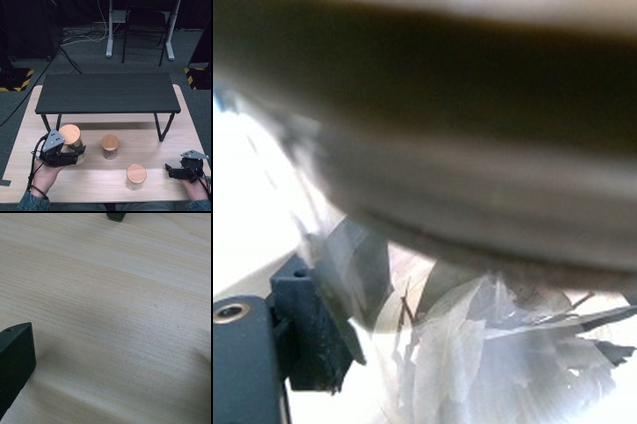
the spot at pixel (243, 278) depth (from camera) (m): 0.31
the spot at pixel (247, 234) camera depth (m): 0.34
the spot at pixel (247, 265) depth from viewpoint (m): 0.32
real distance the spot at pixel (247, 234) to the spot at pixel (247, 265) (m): 0.04
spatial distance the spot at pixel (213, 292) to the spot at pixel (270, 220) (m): 0.08
